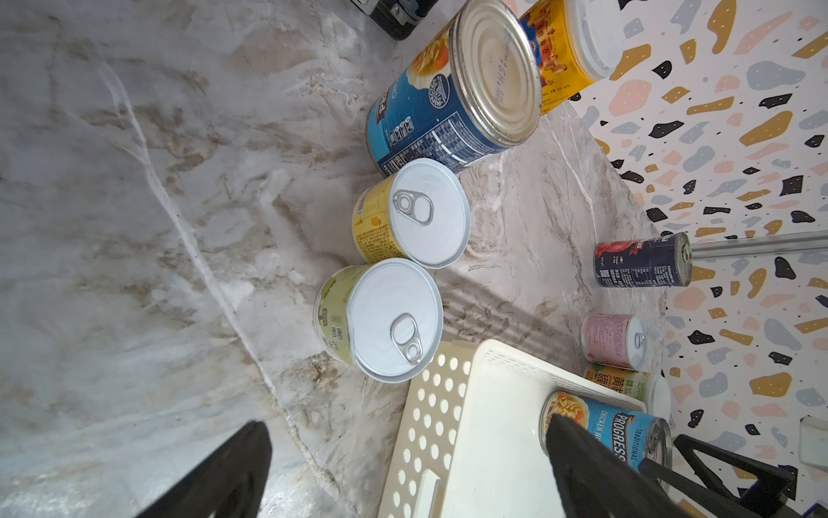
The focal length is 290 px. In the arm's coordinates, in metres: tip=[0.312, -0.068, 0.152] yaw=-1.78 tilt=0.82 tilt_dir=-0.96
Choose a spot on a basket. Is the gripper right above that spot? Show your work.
Basket: at (438, 465)
Spot straight below the gripper: (293, 361)
Gap right in the image ~ 0.077 m
Gap up in the image ~ -0.061 m
Image right, in the arm's axes = (cos(yaw), sin(yaw)) = (cos(-1.78), sin(-1.78)) = (-0.208, -0.978)
Image up, in the arm's axes = (-sin(yaw), cos(yaw)) = (0.978, -0.208)
Move = gap right * image right + gap up * image up = 0.077 * (-0.208, -0.978) + (-0.061) * (0.978, -0.208) = (-0.076, -0.063) m
Goal = tip + move = (0.312, -0.068) + (-0.076, -0.063) = (0.236, -0.131) m
Length of the move = sqrt((-0.076)**2 + (-0.063)**2) = 0.099 m
Lined up (within 0.02 m)? 0.099 >= 0.02, so no
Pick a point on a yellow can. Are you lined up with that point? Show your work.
Yellow can: at (573, 29)
Spot straight below the gripper: (293, 361)
Gap right in the image ~ 0.128 m
Gap up in the image ~ 0.202 m
Image right, in the arm's axes = (cos(yaw), sin(yaw)) = (cos(-1.78), sin(-1.78)) = (-0.208, -0.978)
Image up, in the arm's axes = (-sin(yaw), cos(yaw)) = (0.978, -0.208)
Move = gap right * image right + gap up * image up = 0.128 * (-0.208, -0.978) + 0.202 * (0.978, -0.208) = (0.171, -0.167) m
Goal = tip + move = (0.312, -0.068) + (0.171, -0.167) = (0.483, -0.235) m
Length of the move = sqrt(0.171**2 + (-0.167)**2) = 0.239 m
Lined up (within 0.02 m)? 0.239 >= 0.02, so no
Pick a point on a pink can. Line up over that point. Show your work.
Pink can: at (613, 335)
Spot straight below the gripper: (293, 361)
Gap right in the image ~ 0.426 m
Gap up in the image ~ -0.007 m, after correcting for the viewing angle (in raw pixels, the point is above the landing spot)
Image right, in the arm's axes = (cos(yaw), sin(yaw)) = (cos(-1.78), sin(-1.78)) = (-0.208, -0.978)
Image up, in the arm's axes = (-sin(yaw), cos(yaw)) = (0.978, -0.208)
Move = gap right * image right + gap up * image up = 0.426 * (-0.208, -0.978) + (-0.007) * (0.978, -0.208) = (-0.095, -0.415) m
Goal = tip + move = (0.312, -0.068) + (-0.095, -0.415) = (0.217, -0.483) m
Length of the move = sqrt((-0.095)**2 + (-0.415)**2) = 0.426 m
Lined up to begin with (within 0.02 m)? 0.426 >= 0.02, so no
